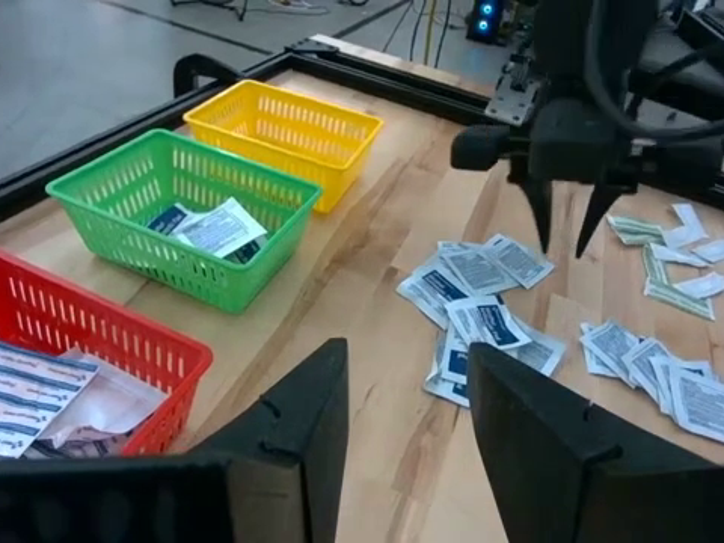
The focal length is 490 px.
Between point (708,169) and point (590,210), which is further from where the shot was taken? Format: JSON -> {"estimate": "point (590,210)"}
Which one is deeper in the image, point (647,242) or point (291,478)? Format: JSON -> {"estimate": "point (647,242)"}
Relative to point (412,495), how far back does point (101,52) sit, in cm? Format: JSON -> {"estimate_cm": 254}
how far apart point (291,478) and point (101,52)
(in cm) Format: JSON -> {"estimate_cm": 337}
